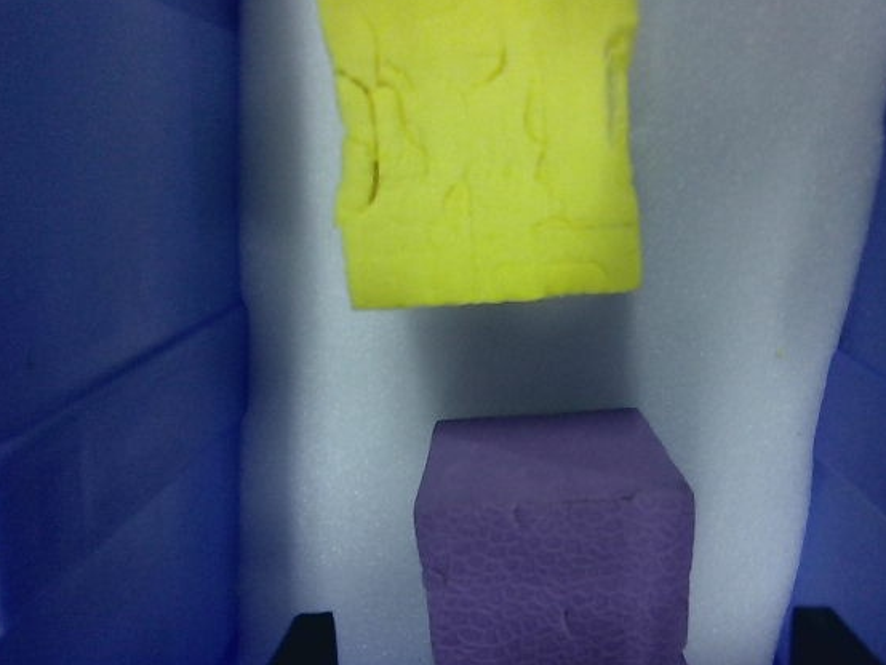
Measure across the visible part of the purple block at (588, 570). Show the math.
Real size ≈ 5.9 cm
Endpoints: (424, 585), (690, 561)
Size in pixels = √((690 - 424)² + (585 - 561)²) = 267 px
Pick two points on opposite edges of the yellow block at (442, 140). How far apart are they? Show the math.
Real size ≈ 5.5 cm
Endpoints: (342, 146), (628, 131)
Size in pixels = √((628 - 342)² + (146 - 131)²) = 286 px
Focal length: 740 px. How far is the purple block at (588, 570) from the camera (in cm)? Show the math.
Depth = focal length × real size / size in pixels = 740 × 5.9 / 267 = 16.4 cm
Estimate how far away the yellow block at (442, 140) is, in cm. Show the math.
Depth = focal length × real size / size in pixels = 740 × 5.5 / 286 = 14.2 cm
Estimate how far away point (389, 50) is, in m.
0.14
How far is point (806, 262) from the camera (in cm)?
20.3
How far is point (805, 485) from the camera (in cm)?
22.0
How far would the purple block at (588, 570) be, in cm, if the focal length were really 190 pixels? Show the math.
Depth = focal length × real size / size in pixels = 190 × 5.9 / 267 = 4.2 cm
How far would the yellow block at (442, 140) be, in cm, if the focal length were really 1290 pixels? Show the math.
Depth = focal length × real size / size in pixels = 1290 × 5.5 / 286 = 24.8 cm
